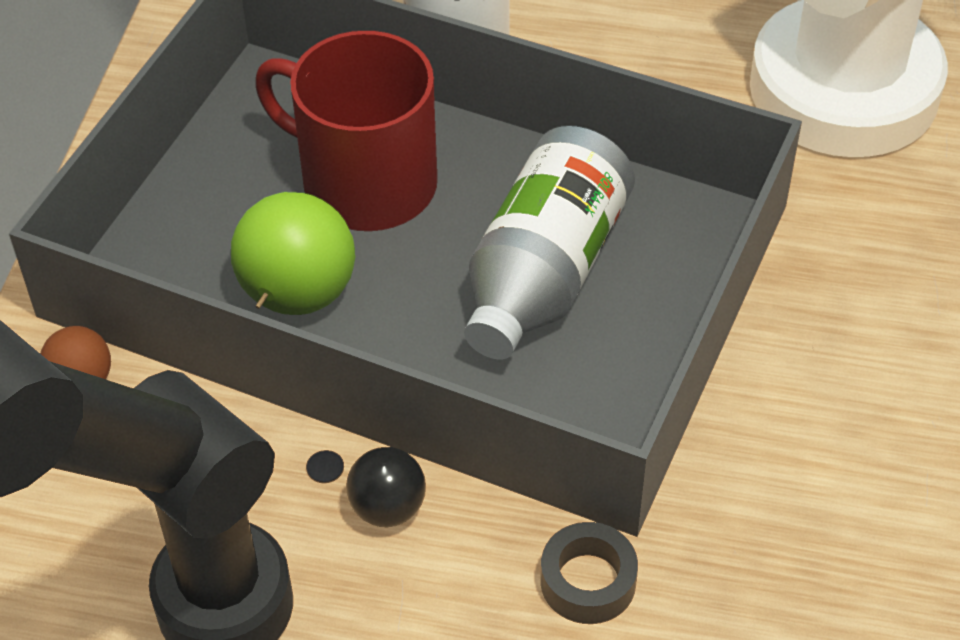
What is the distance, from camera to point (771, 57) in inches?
44.66

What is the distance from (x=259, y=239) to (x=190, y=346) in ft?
0.24

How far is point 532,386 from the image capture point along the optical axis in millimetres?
1014

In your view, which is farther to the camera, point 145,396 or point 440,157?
point 440,157

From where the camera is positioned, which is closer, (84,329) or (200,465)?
(200,465)

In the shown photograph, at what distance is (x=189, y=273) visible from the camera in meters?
1.07

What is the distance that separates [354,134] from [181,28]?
0.505ft

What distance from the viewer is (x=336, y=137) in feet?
3.37

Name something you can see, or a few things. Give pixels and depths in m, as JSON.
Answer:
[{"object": "mug", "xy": [361, 94], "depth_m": 1.109}]

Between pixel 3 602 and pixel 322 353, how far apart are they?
0.21m

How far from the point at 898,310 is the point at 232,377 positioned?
15.42 inches

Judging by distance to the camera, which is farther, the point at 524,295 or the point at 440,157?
the point at 440,157

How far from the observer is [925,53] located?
1.14 metres

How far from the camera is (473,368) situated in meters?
1.02

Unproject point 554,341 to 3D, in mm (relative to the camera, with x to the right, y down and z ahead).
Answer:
(43, 13, 1034)

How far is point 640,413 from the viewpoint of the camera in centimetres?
100.2

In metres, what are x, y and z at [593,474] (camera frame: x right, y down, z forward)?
(0.059, 0.081, 0.927)

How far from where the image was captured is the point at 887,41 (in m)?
1.08
